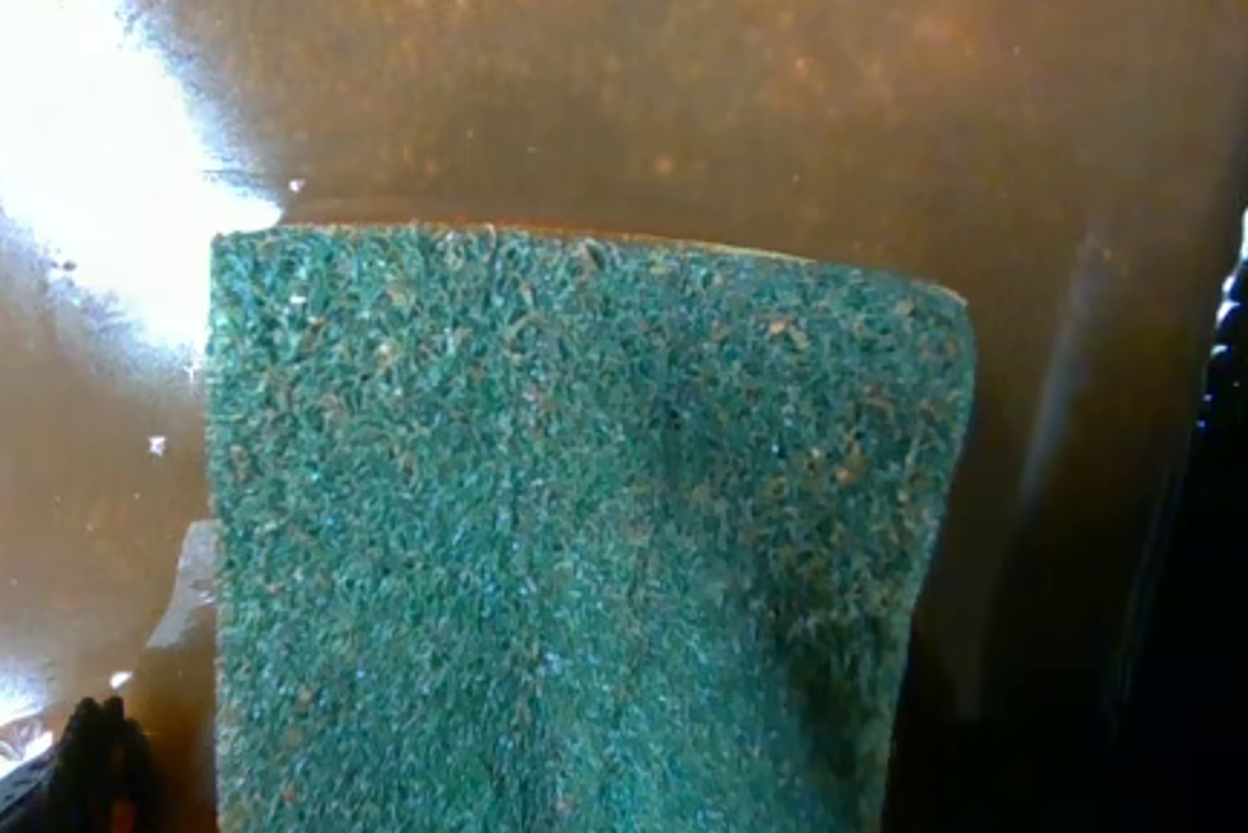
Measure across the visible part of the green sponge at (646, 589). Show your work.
Real size ≈ 5.9 cm
Edges: (217, 589), (920, 589)
Apparent size = 920 − 217 = 703 px
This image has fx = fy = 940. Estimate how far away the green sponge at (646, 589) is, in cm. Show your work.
Depth = focal length × real size ÷ apparent size = 940 × 5.9 ÷ 703 = 7.9 cm
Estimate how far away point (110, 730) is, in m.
0.088
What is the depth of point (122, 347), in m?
0.092
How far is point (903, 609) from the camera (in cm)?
7.7
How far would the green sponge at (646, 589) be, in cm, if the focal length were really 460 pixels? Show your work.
Depth = focal length × real size ÷ apparent size = 460 × 5.9 ÷ 703 = 3.9 cm
